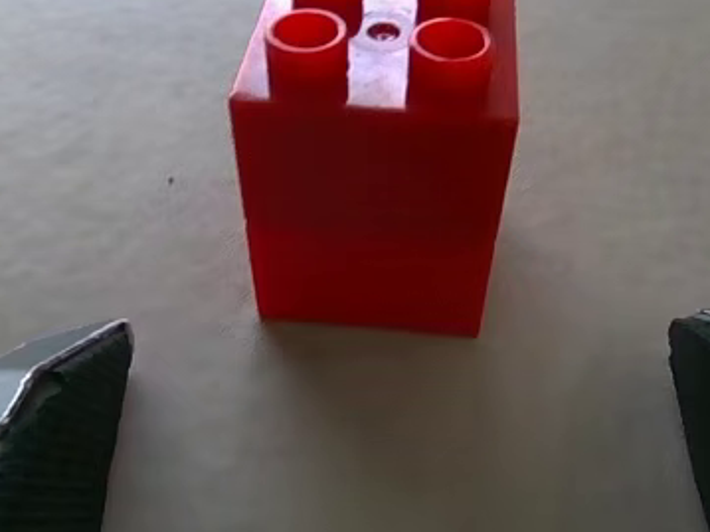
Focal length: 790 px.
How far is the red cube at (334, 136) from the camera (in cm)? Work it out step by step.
Actual span ≈ 3.1 cm
Edges: (232, 130), (512, 147)
Span in the image = √((512 - 232)² + (147 - 130)²) = 281 px
Depth = focal length × actual span / span in the image = 790 × 3.1 / 281 = 8.7 cm
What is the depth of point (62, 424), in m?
0.08
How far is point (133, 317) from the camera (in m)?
0.11
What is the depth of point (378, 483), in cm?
9.4
